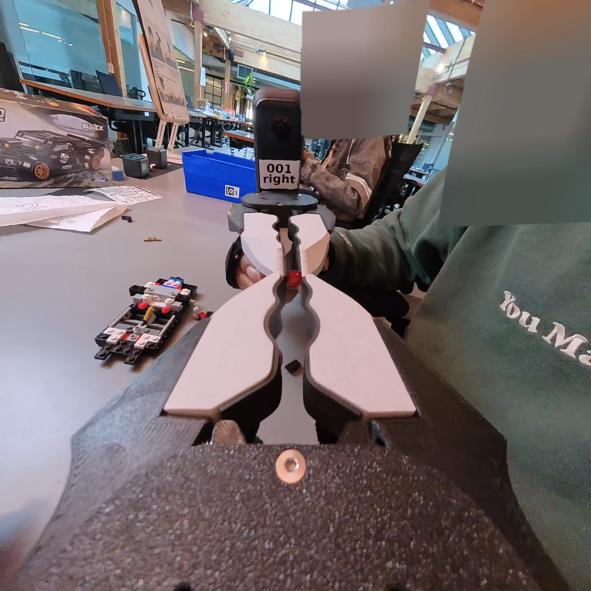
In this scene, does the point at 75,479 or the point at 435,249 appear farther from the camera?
the point at 435,249

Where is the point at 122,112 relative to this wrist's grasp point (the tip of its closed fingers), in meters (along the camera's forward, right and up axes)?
(2.477, -1.825, 1.927)

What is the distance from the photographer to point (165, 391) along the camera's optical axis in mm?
67

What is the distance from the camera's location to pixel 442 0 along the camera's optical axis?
3520 mm

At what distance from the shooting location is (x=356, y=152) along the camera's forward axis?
0.929 meters

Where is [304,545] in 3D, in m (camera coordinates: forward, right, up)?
(0.040, 0.001, -0.040)

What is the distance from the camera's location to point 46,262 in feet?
1.014

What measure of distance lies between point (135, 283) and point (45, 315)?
0.090 m

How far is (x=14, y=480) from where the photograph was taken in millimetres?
144

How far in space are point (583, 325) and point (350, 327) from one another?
0.173m

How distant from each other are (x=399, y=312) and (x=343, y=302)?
0.322 m

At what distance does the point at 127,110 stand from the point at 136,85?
105.14 inches

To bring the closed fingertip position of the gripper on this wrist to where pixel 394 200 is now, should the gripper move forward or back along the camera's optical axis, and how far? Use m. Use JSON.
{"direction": "forward", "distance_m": 2.420}

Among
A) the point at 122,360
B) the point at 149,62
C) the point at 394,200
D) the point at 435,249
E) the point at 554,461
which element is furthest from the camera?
the point at 394,200

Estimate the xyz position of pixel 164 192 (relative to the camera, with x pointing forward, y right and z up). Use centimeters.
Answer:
(64.6, -34.1, 26.8)

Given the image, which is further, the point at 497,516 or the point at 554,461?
the point at 554,461

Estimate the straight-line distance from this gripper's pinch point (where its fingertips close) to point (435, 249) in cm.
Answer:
27.4

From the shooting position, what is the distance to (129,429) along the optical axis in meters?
0.058

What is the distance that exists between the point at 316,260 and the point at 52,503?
20.5 centimetres

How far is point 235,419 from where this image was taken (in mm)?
65

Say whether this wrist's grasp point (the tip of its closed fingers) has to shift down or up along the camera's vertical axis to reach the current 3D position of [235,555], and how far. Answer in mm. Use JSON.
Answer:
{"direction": "down", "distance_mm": 50}

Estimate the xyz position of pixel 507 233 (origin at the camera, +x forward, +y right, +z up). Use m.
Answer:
(0.221, 0.189, 0.055)

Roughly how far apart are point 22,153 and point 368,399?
0.688m

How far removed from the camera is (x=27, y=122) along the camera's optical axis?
0.425 m

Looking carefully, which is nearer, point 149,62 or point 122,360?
point 122,360

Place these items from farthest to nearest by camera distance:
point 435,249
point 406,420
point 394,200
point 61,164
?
1. point 394,200
2. point 61,164
3. point 435,249
4. point 406,420

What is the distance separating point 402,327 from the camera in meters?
0.386
